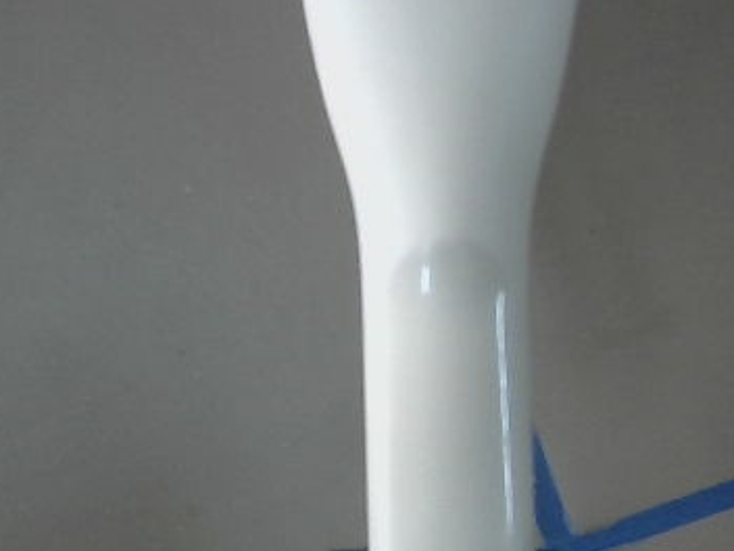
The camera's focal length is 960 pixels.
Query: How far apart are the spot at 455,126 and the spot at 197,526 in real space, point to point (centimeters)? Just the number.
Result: 22.9
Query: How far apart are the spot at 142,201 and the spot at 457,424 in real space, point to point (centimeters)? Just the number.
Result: 18.5
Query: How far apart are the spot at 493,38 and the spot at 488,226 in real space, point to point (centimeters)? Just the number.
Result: 2.3
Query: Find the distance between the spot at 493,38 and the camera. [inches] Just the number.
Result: 4.6
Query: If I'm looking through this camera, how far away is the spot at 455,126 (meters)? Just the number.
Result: 0.118
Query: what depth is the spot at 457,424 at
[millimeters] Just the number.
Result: 123
